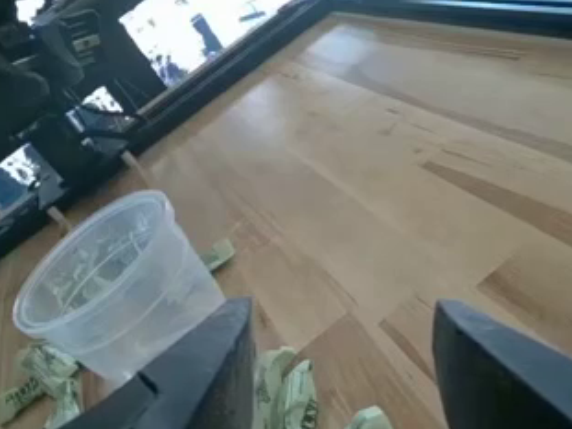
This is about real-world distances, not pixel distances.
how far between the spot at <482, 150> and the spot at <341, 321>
141 millimetres
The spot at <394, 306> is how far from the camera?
305 millimetres
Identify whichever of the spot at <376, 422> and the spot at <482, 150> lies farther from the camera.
The spot at <482, 150>
